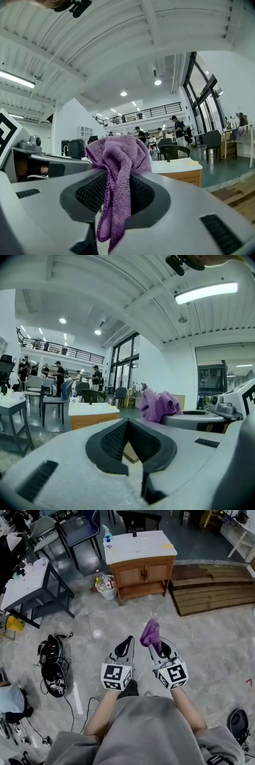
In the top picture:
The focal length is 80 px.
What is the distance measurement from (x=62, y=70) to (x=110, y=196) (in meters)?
2.377

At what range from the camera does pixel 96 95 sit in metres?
6.085

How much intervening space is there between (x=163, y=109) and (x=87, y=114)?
223.79 inches

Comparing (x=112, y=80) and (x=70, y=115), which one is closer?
(x=70, y=115)

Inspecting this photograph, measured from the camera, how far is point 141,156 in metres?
0.110

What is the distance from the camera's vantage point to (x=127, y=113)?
7507 millimetres

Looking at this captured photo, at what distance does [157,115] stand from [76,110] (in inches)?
227.31

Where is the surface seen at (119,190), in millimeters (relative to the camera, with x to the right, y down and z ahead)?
(-7, 72, 78)

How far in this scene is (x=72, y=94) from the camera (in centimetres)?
213.9

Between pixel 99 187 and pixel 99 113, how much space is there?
734.3 cm

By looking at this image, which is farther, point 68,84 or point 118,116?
point 118,116

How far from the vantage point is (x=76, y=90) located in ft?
6.568

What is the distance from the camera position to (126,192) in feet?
0.255

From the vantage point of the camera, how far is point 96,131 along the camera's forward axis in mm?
5282

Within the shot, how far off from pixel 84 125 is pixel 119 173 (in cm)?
493.2

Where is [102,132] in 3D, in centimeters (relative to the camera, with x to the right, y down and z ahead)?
(-186.6, 40.7, 592.1)

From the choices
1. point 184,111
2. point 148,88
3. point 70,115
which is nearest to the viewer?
point 70,115

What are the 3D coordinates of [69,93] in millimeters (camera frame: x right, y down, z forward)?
(-1832, -1117, 2126)

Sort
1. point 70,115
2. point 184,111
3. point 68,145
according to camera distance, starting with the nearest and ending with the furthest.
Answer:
point 68,145, point 70,115, point 184,111

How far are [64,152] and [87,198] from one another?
2.998 meters

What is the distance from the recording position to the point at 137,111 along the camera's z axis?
6.985 m

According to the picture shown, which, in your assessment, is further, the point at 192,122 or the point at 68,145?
the point at 192,122

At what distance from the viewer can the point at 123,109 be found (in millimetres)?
7488
